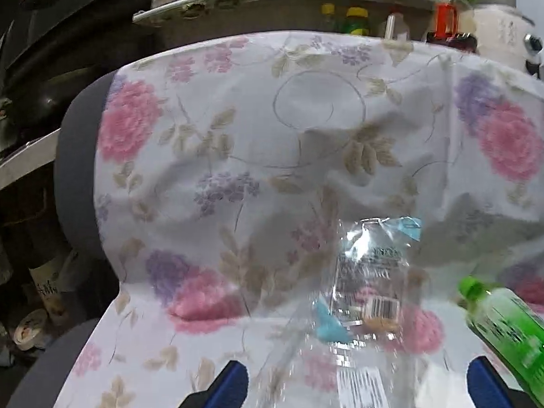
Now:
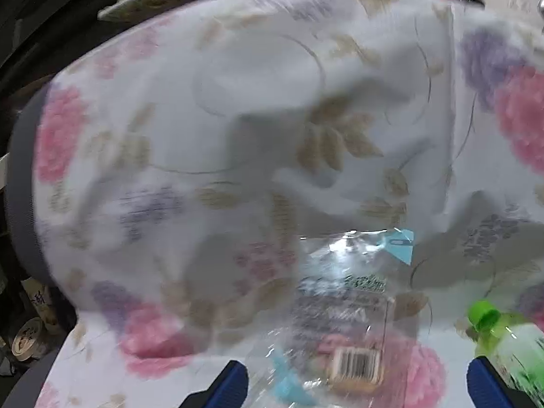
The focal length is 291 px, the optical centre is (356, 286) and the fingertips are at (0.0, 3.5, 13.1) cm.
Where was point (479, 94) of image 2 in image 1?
[468, 124]
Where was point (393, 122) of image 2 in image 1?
[409, 143]
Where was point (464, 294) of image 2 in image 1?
[455, 271]
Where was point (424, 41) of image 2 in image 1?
[431, 84]
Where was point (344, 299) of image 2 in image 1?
[373, 263]
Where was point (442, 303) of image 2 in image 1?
[439, 278]
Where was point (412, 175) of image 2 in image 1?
[421, 180]
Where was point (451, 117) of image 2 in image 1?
[447, 141]
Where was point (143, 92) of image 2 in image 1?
[225, 99]
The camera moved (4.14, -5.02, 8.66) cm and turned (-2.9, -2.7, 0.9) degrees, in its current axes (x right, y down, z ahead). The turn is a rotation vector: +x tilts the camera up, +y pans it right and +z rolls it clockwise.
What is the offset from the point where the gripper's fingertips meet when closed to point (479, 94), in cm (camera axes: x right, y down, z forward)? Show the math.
Match in image 1: (468, 124)
Lens distortion: too large to triangulate
Estimated depth ≈ 18.9 cm
Right of the camera ≈ 10.3 cm
Down from the camera ≈ -16.1 cm
From the fingertips = (right, down, depth) − fingertips = (10.3, -16.1, 18.9) − (0.0, 3.5, 13.1) = (10.3, -19.6, 5.8) cm
Is that point where the fingertips would close? no
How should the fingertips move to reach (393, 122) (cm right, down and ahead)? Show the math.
Match in image 1: (409, 143)
Lens distortion: too large to triangulate
Estimated depth ≈ 19.1 cm
Right of the camera ≈ 2.7 cm
Down from the camera ≈ -12.2 cm
From the fingertips = (right, down, depth) − fingertips = (2.7, -12.2, 19.1) − (0.0, 3.5, 13.1) = (2.7, -15.7, 6.0) cm
Is that point where the fingertips would close? no
